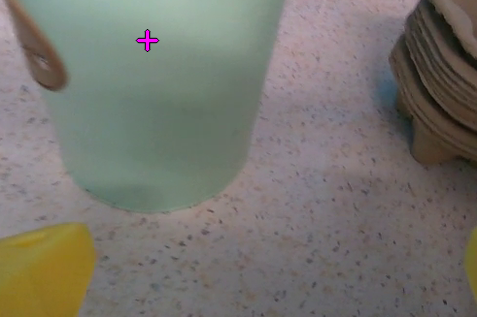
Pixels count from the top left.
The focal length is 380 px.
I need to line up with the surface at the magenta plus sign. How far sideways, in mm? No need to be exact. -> Left by 39 millimetres.
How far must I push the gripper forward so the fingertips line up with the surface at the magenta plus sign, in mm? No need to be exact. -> Roughly 40 millimetres.
